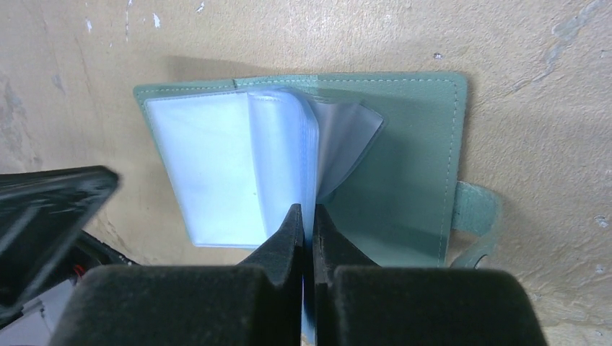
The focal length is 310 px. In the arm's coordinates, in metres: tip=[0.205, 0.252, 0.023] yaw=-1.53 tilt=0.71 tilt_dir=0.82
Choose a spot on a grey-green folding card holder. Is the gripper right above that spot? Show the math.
Grey-green folding card holder: at (400, 202)
Going straight down, the gripper lands at: (324, 197)
Error right in the picture: about 0.039 m
Error up in the picture: about 0.009 m
Picture right, in the arm's axes = (cos(yaw), sin(yaw)) = (cos(-1.53), sin(-1.53)) = (0.041, -0.999)
Picture up, in the arm's axes = (-sin(yaw), cos(yaw)) = (0.999, 0.041)
Move = error right * picture right + error up * picture up = 0.039 * (0.041, -0.999) + 0.009 * (0.999, 0.041) = (0.011, -0.039) m
Target = tip + move = (0.205, 0.252) + (0.011, -0.039) = (0.216, 0.213) m
Length of the move = sqrt(0.011^2 + (-0.039)^2) = 0.041 m
Lined up (within 0.02 m)? 0.041 >= 0.02, so no
